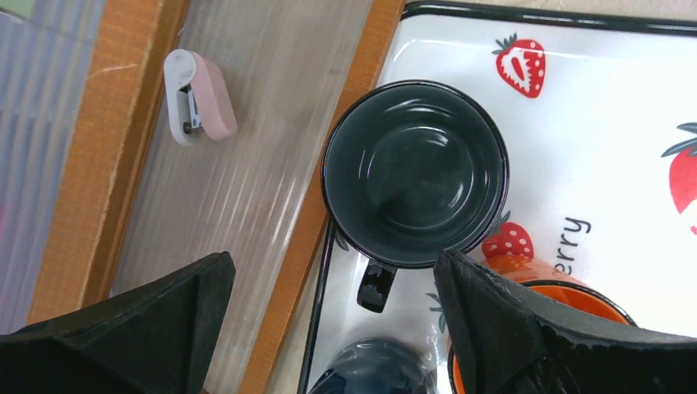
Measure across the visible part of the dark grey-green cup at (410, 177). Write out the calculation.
Actual size ≈ 8.9 cm
Edges: (337, 228), (492, 121)
Apparent size = sqrt((492 - 337)^2 + (228 - 121)^2) = 188 px
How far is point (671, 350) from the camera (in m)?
0.04
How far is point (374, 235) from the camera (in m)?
0.20
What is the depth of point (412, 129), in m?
0.25
